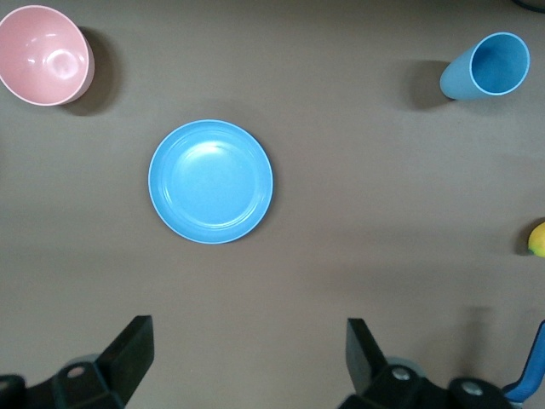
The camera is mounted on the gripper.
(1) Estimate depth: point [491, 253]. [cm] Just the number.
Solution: 56.7
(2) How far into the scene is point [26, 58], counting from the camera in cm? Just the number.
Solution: 49.3
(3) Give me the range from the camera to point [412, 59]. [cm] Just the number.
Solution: 51.9
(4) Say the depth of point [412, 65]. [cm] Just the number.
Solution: 52.1
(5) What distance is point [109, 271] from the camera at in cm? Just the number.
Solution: 56.6
